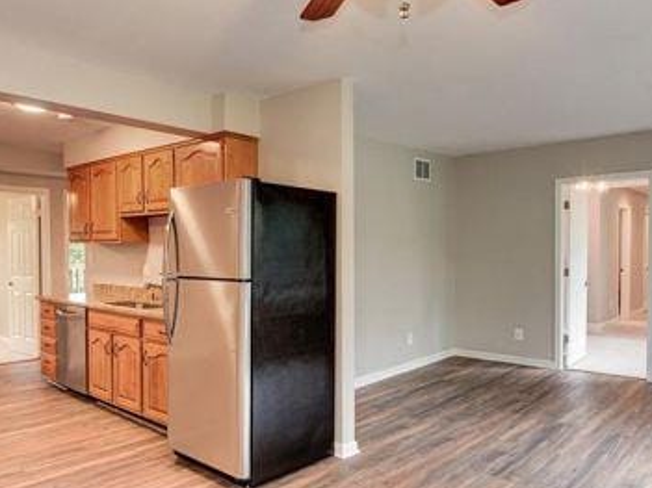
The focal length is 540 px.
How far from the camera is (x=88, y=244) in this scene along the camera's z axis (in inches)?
222

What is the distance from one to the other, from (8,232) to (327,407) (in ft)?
19.6

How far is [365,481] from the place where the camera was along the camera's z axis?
124 inches

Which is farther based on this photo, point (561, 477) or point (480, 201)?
point (480, 201)

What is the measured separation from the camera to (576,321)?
21.0ft

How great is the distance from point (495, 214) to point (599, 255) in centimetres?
370

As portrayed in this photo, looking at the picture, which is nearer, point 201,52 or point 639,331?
point 201,52

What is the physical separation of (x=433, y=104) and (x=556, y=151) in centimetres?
238

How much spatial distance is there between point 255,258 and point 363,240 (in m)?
2.44

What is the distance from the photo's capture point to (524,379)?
18.5 feet

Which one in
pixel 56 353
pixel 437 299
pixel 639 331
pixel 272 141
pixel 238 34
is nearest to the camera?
pixel 238 34

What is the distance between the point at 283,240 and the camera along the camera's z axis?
3.19 m

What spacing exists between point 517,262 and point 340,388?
3531 mm

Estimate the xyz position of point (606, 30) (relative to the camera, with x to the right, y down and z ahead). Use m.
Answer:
(1.45, -1.11, 2.97)

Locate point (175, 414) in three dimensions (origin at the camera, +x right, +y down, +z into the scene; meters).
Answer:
(-0.97, 1.10, 3.40)

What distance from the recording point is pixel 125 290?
526 centimetres

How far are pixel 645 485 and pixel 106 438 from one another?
3442 millimetres

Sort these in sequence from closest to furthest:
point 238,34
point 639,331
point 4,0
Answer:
1. point 4,0
2. point 238,34
3. point 639,331

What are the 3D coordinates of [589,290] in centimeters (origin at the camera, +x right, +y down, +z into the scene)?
(419, 76, 894)

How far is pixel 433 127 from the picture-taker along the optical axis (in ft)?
16.8

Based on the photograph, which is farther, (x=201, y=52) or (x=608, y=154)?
(x=608, y=154)

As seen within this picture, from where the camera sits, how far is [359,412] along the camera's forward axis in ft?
14.6

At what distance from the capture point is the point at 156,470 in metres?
3.24
